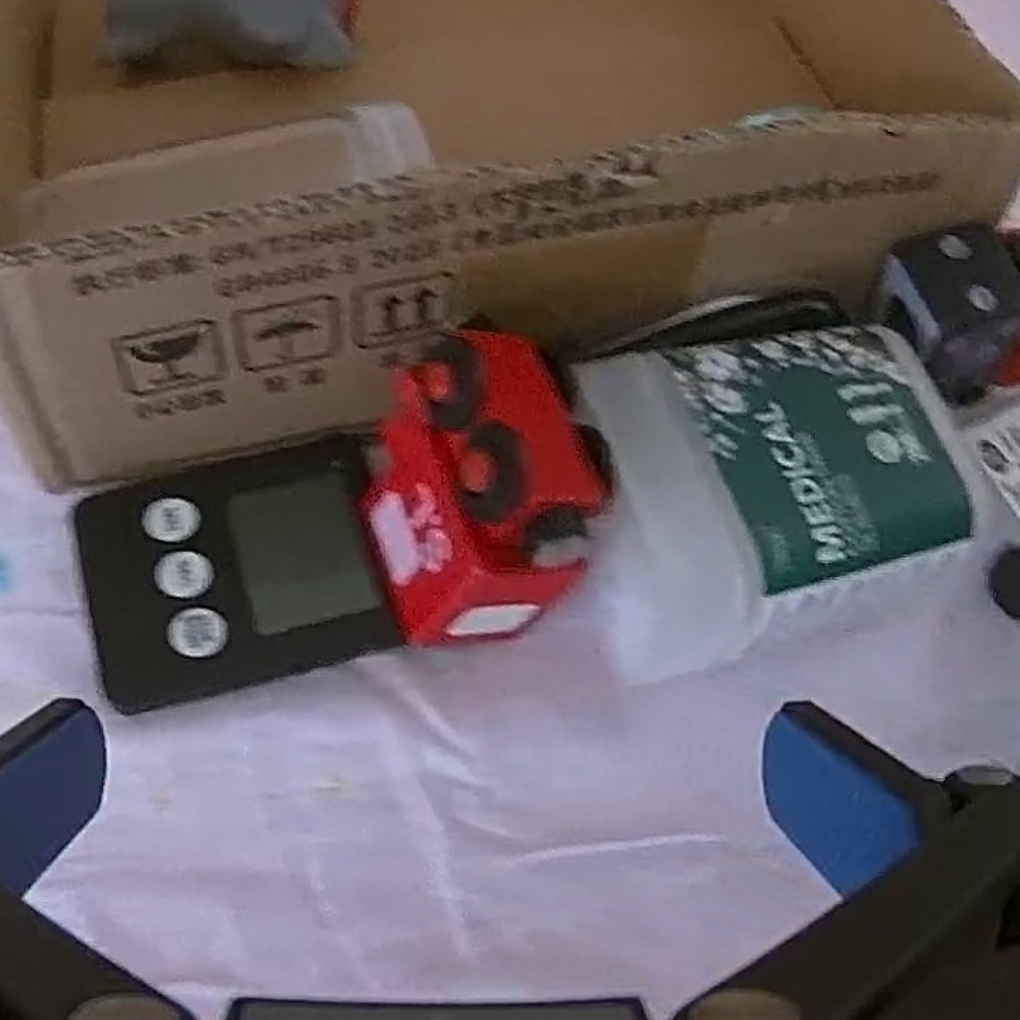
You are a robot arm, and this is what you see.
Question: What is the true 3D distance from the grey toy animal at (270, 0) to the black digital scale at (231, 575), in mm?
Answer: 155 millimetres

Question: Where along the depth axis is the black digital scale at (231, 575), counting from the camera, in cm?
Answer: 21.7 centimetres

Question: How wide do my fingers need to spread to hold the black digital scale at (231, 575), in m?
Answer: 0.061 metres

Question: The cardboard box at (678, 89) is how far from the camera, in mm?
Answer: 301 millimetres

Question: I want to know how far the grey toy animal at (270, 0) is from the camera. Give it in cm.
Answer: 26.3 centimetres

